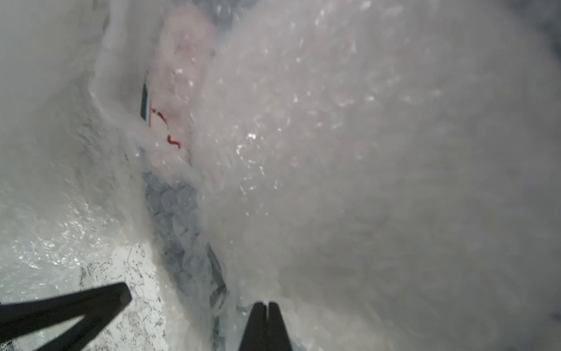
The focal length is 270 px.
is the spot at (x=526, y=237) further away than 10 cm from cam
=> nope
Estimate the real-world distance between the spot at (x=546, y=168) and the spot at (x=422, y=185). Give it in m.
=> They're about 0.026 m apart.
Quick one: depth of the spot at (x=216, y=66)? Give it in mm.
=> The spot at (x=216, y=66) sits about 107 mm away.
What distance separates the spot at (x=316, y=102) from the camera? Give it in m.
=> About 0.089 m from the camera.
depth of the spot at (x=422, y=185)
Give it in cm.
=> 8.2 cm from the camera.
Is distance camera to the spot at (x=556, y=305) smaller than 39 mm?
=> nope
